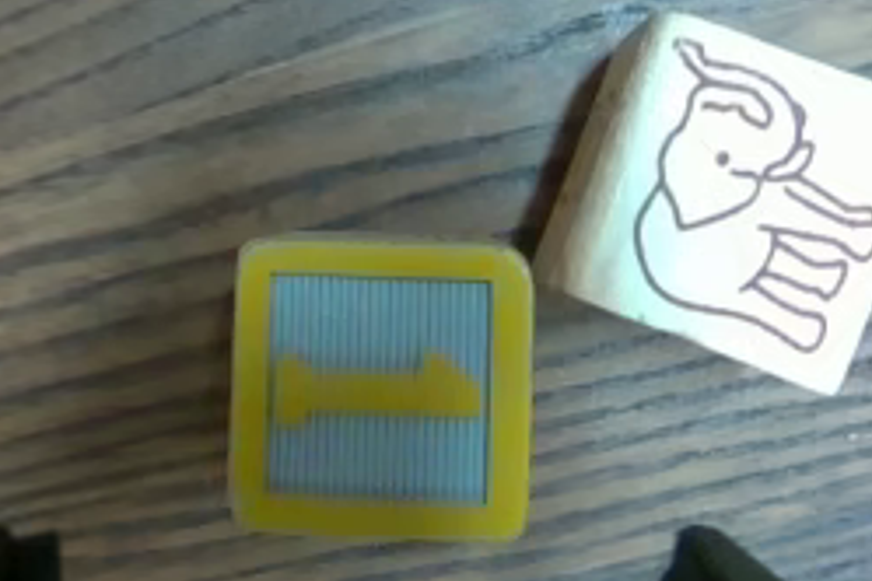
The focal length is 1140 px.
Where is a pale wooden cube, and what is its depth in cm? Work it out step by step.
Pixel: (751, 166)
Edge pixels: (683, 335), (793, 55)
Apparent span = √((793 - 683)² + (335 - 55)²) = 301 px
True span ≈ 2.9 cm
Depth = focal length × true span / apparent span = 1140 × 2.9 / 301 = 11.0 cm
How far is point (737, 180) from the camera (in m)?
0.111
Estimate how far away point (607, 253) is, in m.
0.112
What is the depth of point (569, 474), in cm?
14.1
